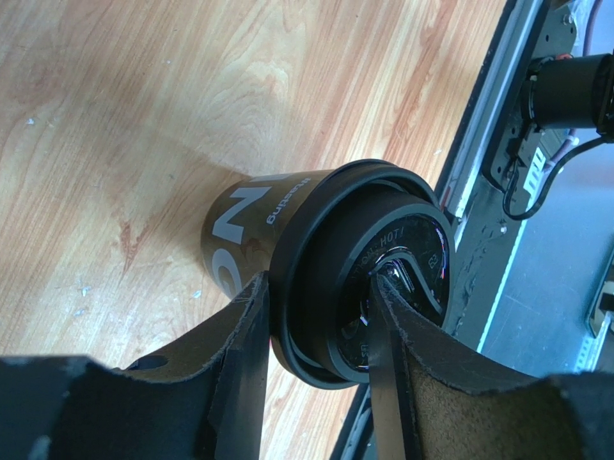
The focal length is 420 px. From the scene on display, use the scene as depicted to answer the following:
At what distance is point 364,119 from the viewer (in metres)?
0.276

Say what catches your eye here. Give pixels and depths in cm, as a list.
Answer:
- glossy black lid (393, 259): 14.3 cm

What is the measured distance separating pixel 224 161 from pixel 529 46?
32.5cm

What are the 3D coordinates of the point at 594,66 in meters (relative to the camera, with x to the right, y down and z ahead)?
(0.242, -0.138, 0.338)

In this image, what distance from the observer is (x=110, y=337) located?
199 mm

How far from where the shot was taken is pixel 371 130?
0.282 metres

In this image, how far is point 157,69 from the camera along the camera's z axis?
19.2 centimetres

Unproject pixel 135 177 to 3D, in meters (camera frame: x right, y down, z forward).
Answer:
(-0.079, -0.024, 0.194)

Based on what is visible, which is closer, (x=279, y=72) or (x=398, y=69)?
(x=279, y=72)

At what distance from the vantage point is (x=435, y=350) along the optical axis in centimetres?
8.0

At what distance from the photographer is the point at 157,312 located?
0.211 metres

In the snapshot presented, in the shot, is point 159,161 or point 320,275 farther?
point 159,161

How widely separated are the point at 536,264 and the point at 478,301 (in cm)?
13.0

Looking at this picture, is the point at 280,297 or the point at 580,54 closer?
the point at 280,297

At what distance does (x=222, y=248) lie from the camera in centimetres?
18.9

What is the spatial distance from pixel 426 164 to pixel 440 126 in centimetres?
3.4

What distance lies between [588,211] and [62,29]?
24.89 inches

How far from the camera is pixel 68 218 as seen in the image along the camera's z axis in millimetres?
180
